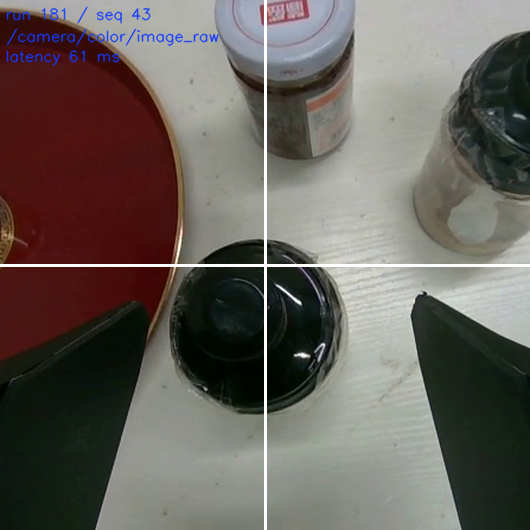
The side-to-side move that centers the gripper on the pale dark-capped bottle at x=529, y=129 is 9cm to the right.
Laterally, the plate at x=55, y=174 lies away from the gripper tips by 14cm to the left.
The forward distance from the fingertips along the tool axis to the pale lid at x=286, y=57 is 11cm.
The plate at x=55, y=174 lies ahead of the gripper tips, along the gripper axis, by 14cm.
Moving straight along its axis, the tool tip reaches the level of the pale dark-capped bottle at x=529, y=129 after 5cm.
